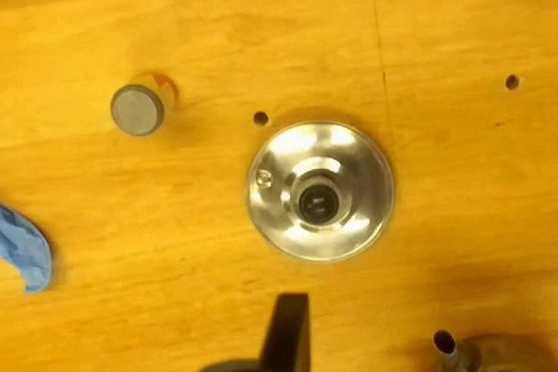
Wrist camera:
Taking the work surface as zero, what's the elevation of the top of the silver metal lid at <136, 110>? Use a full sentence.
The top of the silver metal lid at <136, 110> is 5.7 cm above the work surface.

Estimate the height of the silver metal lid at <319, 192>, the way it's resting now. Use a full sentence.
The silver metal lid at <319, 192> stands 3.0 cm high.

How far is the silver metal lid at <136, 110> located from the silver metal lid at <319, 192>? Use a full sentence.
The silver metal lid at <136, 110> and the silver metal lid at <319, 192> sit about 11.3 cm from each other.

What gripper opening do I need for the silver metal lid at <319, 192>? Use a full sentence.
The silver metal lid at <319, 192> is approximately 9.3 cm in width.

